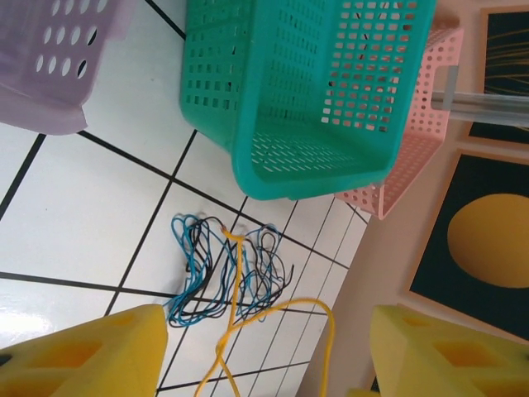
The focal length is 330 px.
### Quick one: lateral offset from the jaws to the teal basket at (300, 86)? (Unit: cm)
right 3.9 centimeters

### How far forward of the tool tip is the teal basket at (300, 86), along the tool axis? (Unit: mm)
318 millimeters

